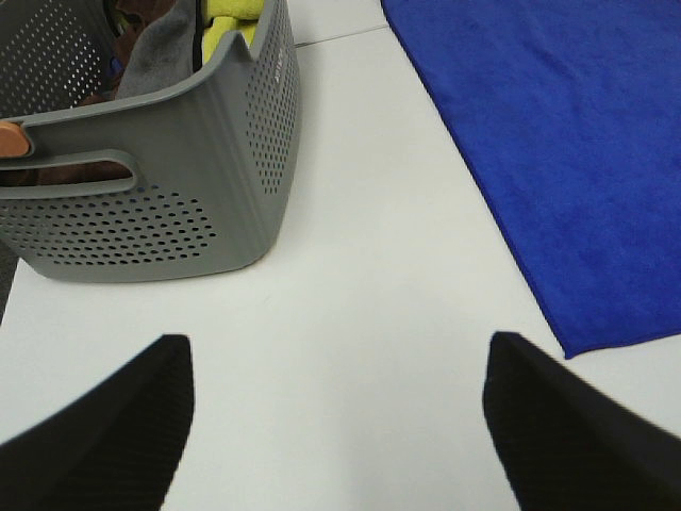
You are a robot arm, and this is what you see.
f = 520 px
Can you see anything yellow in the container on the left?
Yes, some yellow fabric.
Which would the camera see as farther away: the basket at column 171, row 181 or the towel at column 564, row 149? Answer in a sentence.
It would be the towel.
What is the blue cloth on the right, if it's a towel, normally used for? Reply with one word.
Drying
So how far away from us is the spot at pixel column 131, row 73 in this picture? Tell me briefly.
Depth: 19.3 inches.
Is the spot at pixel column 528, row 463 in front of the spot at pixel column 425, row 202, as seen from the camera? Yes or no?
yes
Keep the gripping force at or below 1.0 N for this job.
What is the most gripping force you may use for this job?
You may use at most 1.0 N of gripping force.
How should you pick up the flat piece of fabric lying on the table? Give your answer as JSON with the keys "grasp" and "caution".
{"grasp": "pinch it at a corner or edge and lift slowly", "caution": "avoid pressing the fingertips hard into the table"}
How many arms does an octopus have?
Eight arms.
